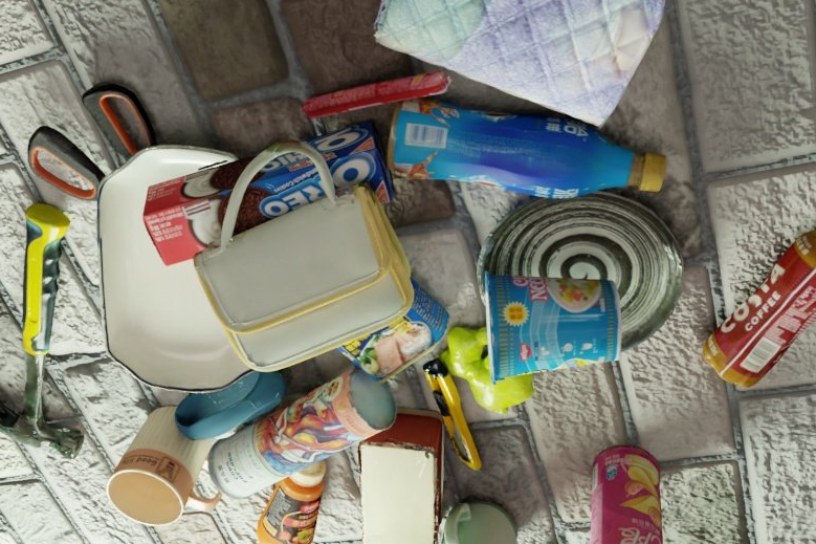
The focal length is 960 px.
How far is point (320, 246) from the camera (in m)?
0.757
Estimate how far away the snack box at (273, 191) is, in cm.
81.6
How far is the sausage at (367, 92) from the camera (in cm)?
77.4
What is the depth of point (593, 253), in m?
0.843
